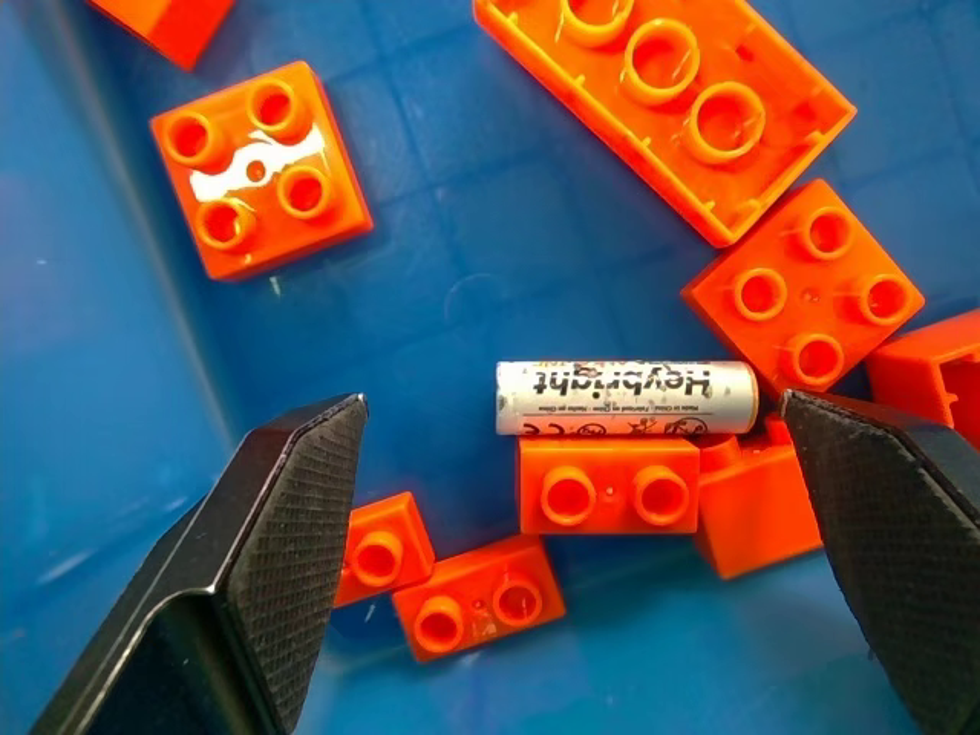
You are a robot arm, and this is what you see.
Can you estimate how wide the small orange brick located at (x=610, y=487) actually is?
Answer: 1.8 cm.
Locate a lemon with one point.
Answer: No lemon in this image.
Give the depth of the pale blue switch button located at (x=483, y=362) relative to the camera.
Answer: No pale blue switch button visible.
